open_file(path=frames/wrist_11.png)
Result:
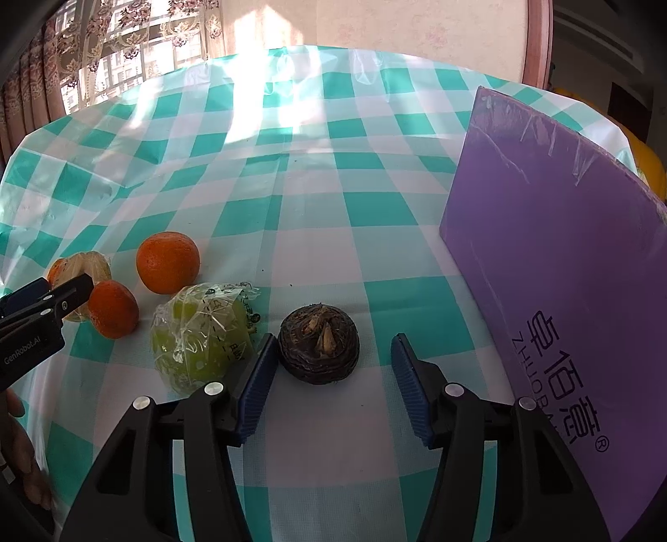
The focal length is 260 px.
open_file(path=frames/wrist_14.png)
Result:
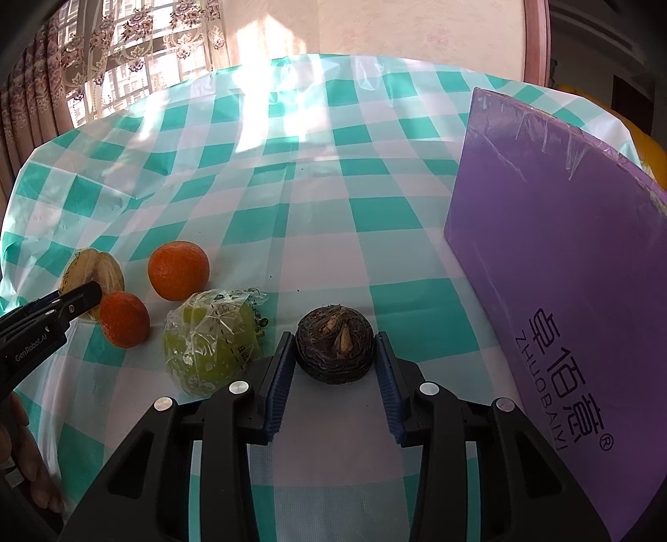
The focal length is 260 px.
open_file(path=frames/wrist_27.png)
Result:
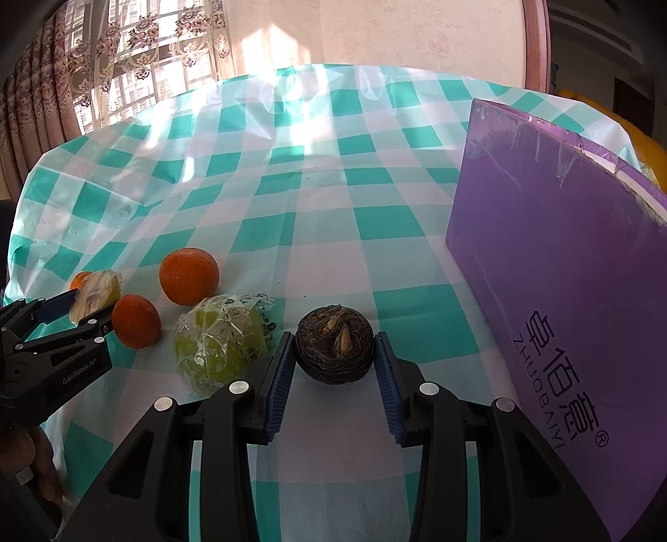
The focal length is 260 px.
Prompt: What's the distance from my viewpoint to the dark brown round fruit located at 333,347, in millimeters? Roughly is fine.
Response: about 106 millimetres

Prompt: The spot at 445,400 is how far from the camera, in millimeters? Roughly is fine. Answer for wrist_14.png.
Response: about 67 millimetres

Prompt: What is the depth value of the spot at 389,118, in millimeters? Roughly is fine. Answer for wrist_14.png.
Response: about 374 millimetres

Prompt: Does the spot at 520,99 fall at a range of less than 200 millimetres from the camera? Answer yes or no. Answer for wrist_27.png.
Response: no

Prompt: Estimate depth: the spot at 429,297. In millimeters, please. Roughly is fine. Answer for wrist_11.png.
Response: about 151 millimetres

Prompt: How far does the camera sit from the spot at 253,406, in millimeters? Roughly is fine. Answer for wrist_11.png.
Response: about 76 millimetres

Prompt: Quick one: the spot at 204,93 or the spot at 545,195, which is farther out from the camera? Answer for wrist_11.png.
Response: the spot at 204,93

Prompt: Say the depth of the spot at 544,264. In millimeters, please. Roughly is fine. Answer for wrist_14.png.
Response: about 78 millimetres

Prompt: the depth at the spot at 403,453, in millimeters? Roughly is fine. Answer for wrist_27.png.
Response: about 95 millimetres

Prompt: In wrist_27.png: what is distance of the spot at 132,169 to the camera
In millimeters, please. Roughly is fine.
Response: about 312 millimetres

